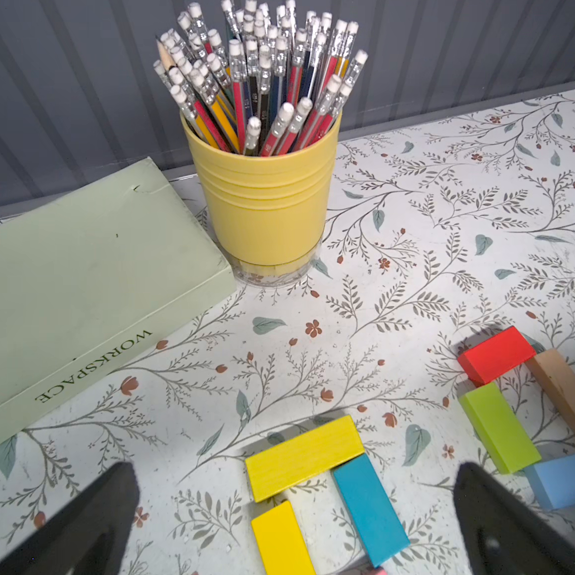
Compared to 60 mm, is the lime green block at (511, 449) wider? no
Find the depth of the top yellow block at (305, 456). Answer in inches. 10.1 in, roughly.
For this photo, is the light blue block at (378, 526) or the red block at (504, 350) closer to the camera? The light blue block is in front.
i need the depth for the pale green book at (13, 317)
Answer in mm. Looks like 282 mm.
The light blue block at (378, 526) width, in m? Best guess: 0.029 m.
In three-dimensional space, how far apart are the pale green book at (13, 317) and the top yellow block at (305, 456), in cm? It's about 26.6 cm.
